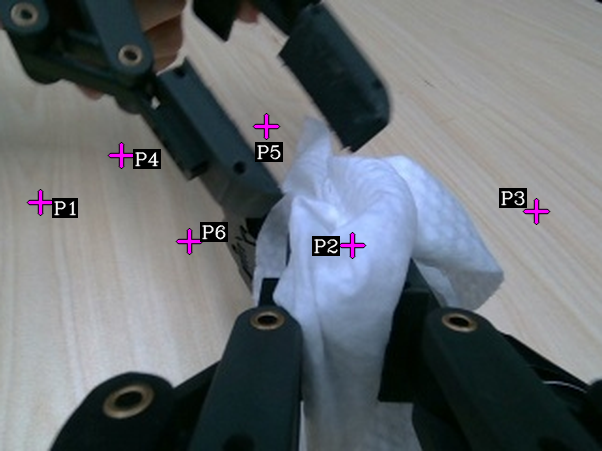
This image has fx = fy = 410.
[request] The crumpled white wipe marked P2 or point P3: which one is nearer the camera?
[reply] The crumpled white wipe marked P2.
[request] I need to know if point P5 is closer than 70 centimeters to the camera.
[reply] Yes.
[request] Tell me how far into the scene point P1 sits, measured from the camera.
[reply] 22.2 centimeters.
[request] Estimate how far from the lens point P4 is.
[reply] 24.9 centimeters.
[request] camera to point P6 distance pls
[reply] 20.6 centimeters.
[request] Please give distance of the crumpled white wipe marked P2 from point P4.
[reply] 21.5 centimeters.
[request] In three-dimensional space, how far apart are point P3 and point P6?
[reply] 18.8 centimeters.
